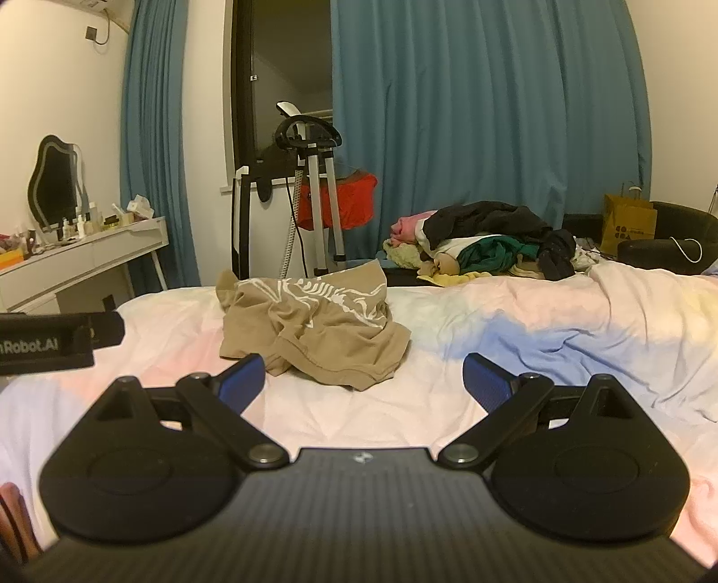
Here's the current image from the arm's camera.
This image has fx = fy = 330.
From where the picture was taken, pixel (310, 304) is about 42.6 centimeters away.
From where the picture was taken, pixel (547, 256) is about 108.5 centimeters away.
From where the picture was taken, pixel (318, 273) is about 114.1 centimeters away.
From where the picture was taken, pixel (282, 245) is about 176.9 centimeters away.
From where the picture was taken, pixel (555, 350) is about 37.5 centimeters away.
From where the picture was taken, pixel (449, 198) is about 154.5 centimeters away.
